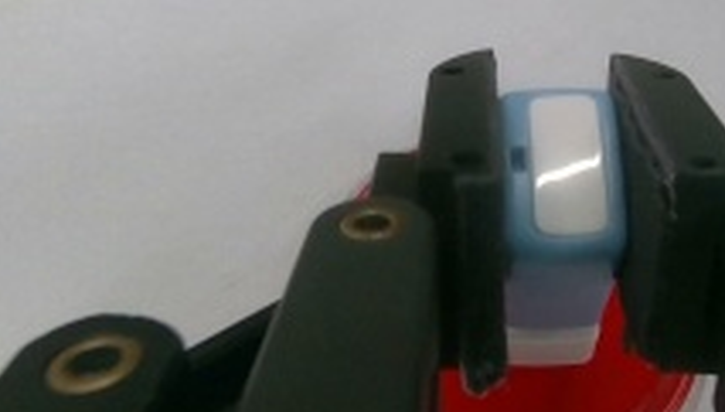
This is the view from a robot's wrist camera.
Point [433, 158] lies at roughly 87 mm from the camera.
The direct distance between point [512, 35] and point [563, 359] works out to 100 mm.
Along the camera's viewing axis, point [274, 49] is 190 mm out.
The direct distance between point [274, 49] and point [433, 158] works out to 113 mm.
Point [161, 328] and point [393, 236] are 23 mm apart.
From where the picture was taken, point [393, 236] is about 77 mm away.
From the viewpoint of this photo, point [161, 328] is 69 mm away.
